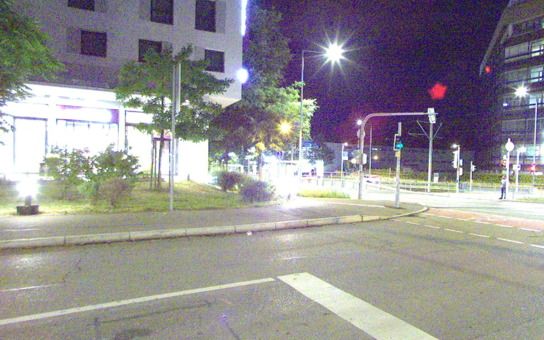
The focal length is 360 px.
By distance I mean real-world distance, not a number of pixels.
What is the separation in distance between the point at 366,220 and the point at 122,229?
6.49m

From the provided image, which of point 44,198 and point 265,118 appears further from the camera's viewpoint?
point 265,118

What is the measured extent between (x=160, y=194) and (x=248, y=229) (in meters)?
5.81

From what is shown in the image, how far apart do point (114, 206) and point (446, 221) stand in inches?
359

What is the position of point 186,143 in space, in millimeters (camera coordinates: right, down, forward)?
(-4954, -1463, 21120)

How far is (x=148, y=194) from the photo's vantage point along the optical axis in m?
12.4

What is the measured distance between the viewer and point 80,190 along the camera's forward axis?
9536 millimetres

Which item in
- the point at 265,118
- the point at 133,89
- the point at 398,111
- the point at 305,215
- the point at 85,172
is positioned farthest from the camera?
the point at 265,118

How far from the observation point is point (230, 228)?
8.00m

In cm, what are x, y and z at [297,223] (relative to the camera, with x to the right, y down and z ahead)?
(65, 130, 910)

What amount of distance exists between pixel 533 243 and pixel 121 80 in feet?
45.1

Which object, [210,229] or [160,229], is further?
[210,229]

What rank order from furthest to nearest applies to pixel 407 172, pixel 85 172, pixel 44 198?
1. pixel 407 172
2. pixel 85 172
3. pixel 44 198

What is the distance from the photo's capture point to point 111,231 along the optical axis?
6737mm

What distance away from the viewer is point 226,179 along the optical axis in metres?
17.5

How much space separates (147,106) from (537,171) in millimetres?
54330

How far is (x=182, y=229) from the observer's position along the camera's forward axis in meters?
7.43

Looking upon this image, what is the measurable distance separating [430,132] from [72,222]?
37.5m

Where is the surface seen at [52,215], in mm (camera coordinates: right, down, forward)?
(-4729, 936, 7866)

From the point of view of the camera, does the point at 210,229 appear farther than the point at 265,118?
No

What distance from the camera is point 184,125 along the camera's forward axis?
13.3 meters

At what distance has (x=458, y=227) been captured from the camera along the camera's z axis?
9396 millimetres

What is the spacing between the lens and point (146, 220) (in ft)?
26.0
